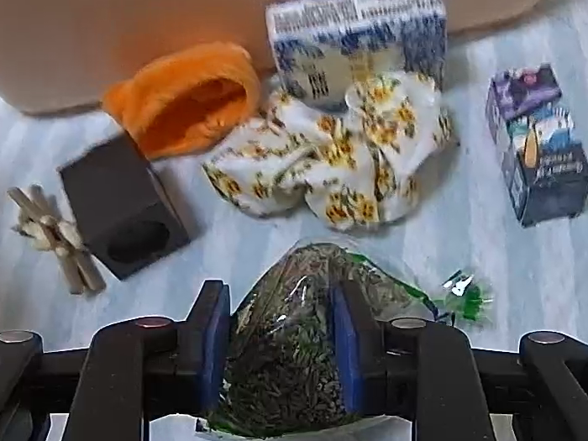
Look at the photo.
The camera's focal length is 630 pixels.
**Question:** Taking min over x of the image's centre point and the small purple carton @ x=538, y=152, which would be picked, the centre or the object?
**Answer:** the centre

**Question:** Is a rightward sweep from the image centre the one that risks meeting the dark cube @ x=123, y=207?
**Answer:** no

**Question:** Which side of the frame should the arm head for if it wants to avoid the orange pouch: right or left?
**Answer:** right

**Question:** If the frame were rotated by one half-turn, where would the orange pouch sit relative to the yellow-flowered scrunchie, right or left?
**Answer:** right

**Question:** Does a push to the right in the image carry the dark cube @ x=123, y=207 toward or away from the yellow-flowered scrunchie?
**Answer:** toward

